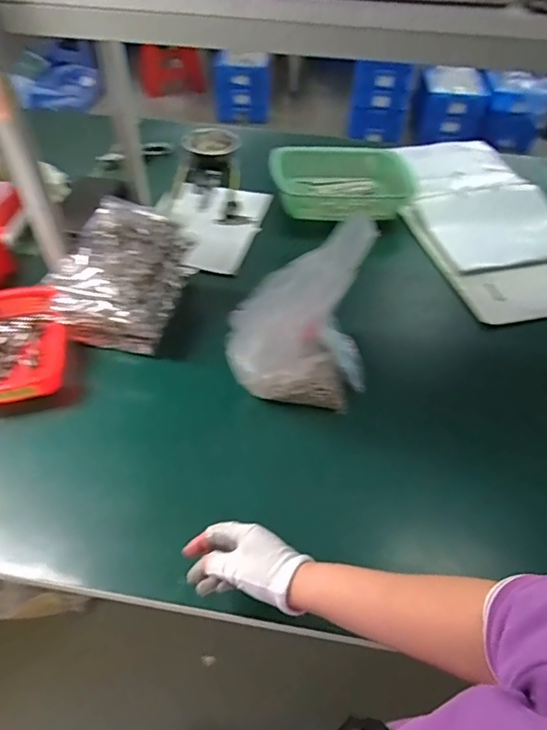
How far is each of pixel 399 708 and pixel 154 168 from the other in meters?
1.28

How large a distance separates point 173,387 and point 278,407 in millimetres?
179

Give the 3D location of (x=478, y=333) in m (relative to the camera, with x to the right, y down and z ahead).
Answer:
(0.373, -0.057, 0.912)

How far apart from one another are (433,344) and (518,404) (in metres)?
0.22

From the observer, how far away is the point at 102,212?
833mm

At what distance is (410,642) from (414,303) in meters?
0.78

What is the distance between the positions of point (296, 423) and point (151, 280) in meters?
0.32

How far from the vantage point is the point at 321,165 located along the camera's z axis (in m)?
1.32

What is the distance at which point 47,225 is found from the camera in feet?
2.38

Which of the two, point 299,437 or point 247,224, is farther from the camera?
point 247,224

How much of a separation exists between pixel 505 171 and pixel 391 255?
338 mm

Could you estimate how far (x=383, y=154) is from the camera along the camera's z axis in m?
1.18

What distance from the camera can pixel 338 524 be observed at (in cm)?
88.9

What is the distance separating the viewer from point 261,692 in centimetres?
94.1

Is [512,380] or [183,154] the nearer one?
[512,380]

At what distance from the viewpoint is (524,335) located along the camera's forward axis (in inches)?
32.63

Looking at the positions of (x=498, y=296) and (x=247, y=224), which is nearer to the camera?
(x=498, y=296)

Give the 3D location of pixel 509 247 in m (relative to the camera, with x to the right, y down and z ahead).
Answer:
(0.507, -0.252, 1.072)

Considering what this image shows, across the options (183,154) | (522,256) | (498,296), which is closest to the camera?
(498,296)

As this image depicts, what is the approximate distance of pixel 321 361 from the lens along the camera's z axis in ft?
2.39

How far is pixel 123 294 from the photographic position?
739 millimetres

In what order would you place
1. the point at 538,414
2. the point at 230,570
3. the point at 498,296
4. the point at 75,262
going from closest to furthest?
1. the point at 230,570
2. the point at 75,262
3. the point at 538,414
4. the point at 498,296

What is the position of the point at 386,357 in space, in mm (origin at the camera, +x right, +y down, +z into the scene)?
(274, -18, 1210)
